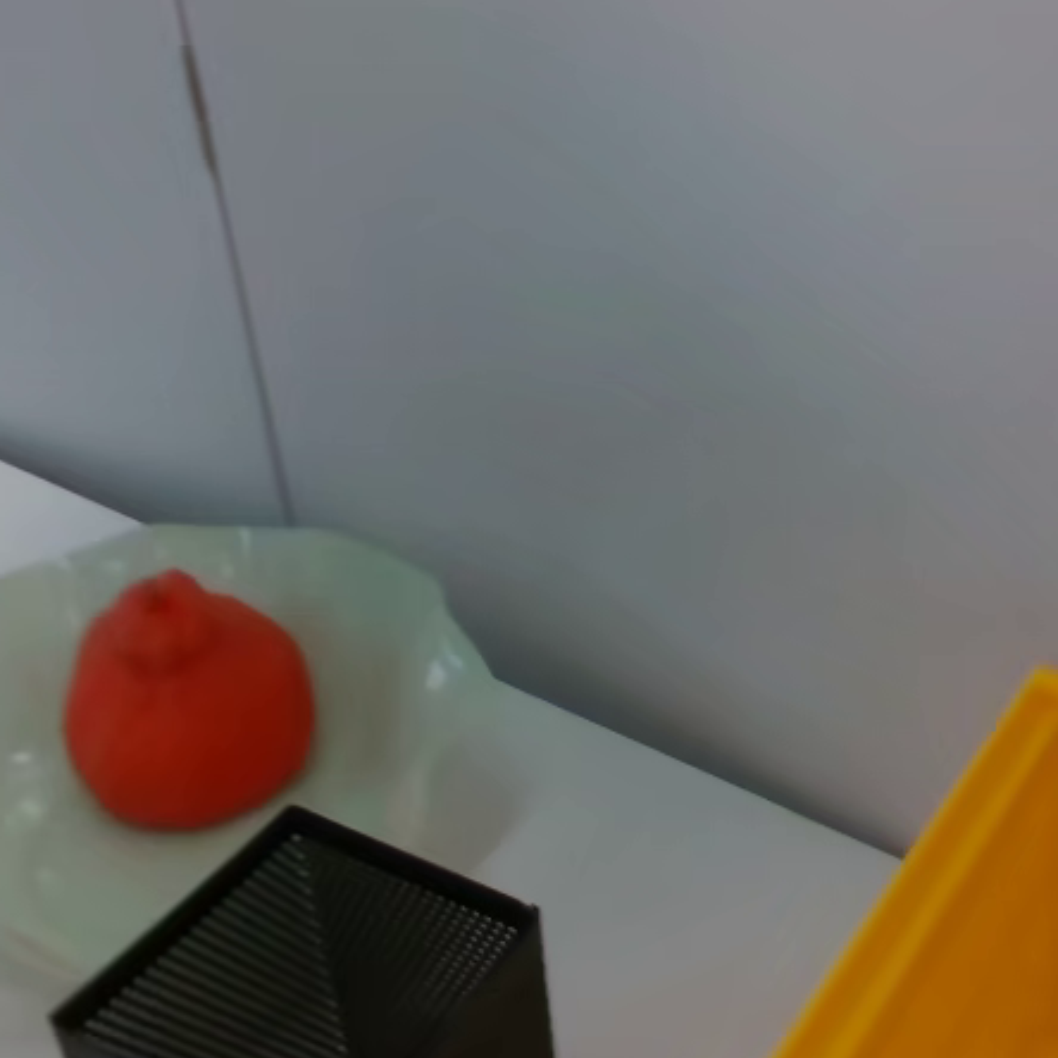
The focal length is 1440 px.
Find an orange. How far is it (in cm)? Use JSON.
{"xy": [189, 696], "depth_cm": 46.3}
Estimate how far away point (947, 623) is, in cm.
46.6
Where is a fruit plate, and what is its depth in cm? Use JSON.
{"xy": [406, 620], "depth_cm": 53.1}
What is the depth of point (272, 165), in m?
0.54
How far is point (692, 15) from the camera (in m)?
0.41
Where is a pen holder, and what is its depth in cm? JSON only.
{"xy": [308, 982], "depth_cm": 31.6}
